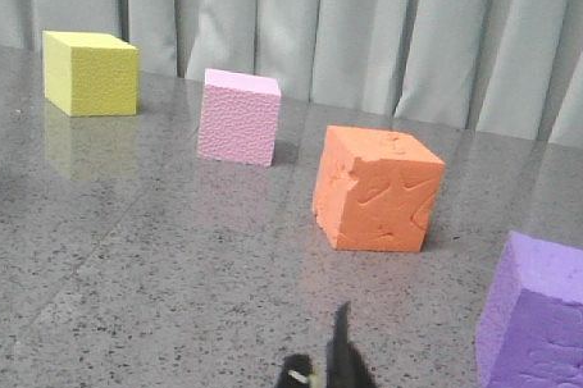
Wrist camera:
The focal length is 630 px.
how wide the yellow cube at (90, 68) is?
Roughly 3.3 inches
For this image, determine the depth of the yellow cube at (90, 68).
Roughly 21.1 inches
